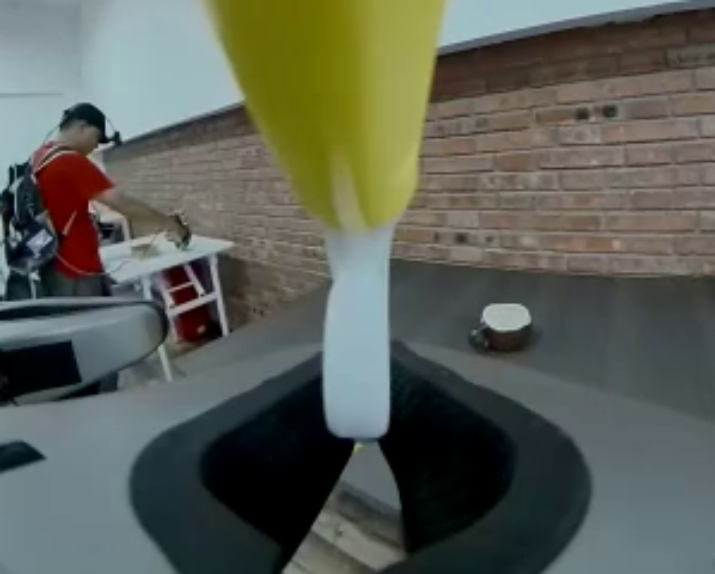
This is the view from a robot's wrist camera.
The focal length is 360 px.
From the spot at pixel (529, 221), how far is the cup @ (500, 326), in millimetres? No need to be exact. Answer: About 438 millimeters.
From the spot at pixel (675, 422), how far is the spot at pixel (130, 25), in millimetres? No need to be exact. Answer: About 3186 millimeters.
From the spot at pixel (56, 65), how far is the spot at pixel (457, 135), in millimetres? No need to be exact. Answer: About 3998 millimeters.
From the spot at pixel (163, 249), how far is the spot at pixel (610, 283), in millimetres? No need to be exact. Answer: About 1819 millimeters.
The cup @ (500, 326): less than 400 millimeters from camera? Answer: no
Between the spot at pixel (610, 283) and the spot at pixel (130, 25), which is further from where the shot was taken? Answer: The spot at pixel (130, 25) sits farther back.
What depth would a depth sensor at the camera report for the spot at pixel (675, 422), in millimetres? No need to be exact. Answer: Approximately 427 millimeters.
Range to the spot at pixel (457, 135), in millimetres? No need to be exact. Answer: Its depth is about 990 millimeters.
